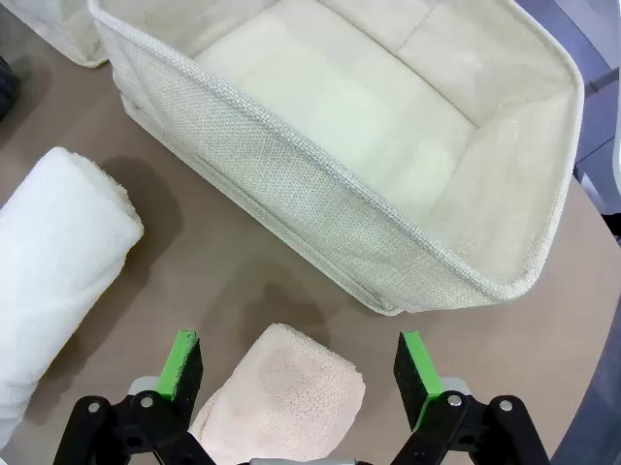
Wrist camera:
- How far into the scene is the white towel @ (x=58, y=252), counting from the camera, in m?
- 0.149 meters
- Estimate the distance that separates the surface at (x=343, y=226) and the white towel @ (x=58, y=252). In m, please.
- 0.148 meters
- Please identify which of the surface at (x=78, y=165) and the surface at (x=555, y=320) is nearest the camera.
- the surface at (x=78, y=165)
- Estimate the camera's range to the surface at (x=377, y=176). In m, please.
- 0.265 meters
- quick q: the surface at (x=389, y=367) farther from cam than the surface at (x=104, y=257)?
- yep
